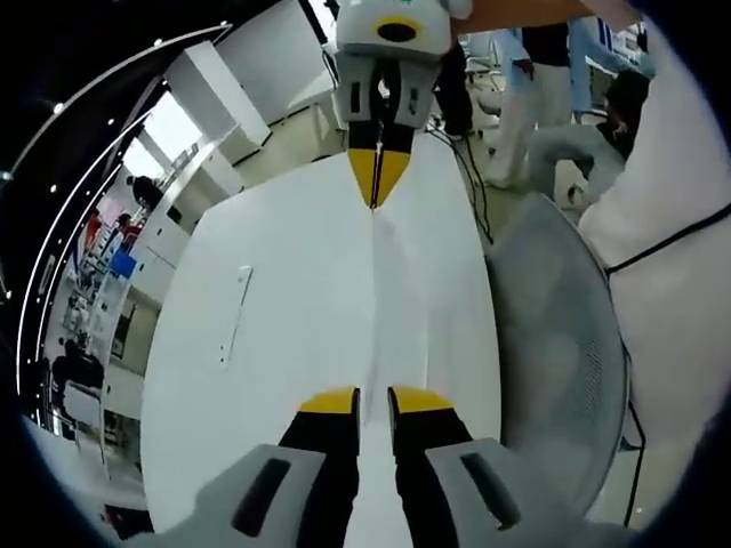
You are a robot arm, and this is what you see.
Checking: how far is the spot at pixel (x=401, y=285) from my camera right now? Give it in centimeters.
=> 43.6 centimeters
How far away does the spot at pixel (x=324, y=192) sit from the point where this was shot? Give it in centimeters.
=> 66.9 centimeters
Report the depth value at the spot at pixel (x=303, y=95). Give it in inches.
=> 70.3 inches
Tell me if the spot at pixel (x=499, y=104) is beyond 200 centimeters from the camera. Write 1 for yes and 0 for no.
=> 0
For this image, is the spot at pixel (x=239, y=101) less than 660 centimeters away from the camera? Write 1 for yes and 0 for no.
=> 1
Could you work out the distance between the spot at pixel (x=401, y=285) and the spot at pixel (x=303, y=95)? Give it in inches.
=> 91.4 inches
